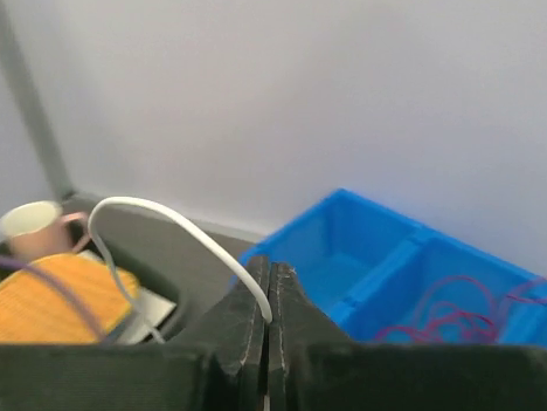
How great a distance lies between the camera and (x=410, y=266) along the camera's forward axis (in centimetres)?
56.9

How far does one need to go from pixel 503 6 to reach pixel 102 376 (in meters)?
0.551

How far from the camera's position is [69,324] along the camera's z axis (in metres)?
0.566

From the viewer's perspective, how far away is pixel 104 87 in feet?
2.523

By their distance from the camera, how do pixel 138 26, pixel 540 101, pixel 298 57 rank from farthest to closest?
pixel 138 26 > pixel 298 57 > pixel 540 101

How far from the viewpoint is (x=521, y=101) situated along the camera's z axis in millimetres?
513

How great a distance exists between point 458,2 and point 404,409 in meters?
0.544

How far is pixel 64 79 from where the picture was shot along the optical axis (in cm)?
79.7

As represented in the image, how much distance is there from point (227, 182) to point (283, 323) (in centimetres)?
69.0

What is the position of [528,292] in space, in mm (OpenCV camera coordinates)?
(288, 98, 508)

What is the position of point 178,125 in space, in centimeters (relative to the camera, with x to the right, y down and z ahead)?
(-15.5, -12.9, 74.9)

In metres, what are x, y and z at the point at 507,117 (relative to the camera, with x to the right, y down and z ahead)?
(0.272, -0.101, 0.529)

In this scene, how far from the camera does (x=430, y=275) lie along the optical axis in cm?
61.1

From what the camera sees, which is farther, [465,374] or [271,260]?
[271,260]

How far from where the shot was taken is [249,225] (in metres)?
0.808

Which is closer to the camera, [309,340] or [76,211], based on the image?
[309,340]

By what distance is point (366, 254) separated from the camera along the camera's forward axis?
68.9 cm

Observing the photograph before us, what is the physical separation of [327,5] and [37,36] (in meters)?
0.510

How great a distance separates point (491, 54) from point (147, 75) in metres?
0.488

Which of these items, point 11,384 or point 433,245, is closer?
point 11,384

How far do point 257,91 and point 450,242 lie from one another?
0.330 metres

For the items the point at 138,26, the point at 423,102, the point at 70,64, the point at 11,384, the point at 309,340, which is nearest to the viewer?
the point at 11,384

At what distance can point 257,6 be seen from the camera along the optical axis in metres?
0.585
